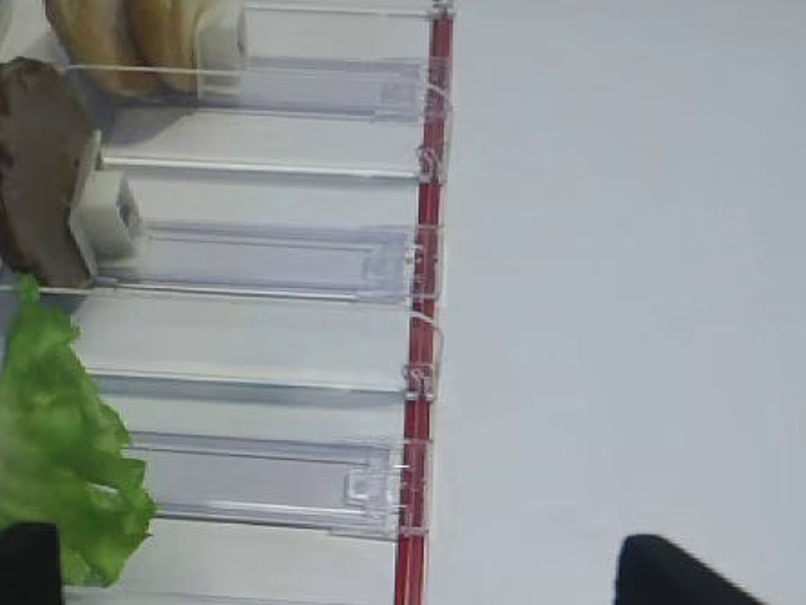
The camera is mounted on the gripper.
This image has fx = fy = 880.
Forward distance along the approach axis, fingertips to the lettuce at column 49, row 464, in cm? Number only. 14.6
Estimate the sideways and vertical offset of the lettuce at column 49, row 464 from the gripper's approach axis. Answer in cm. left by 9.3; down by 5.6
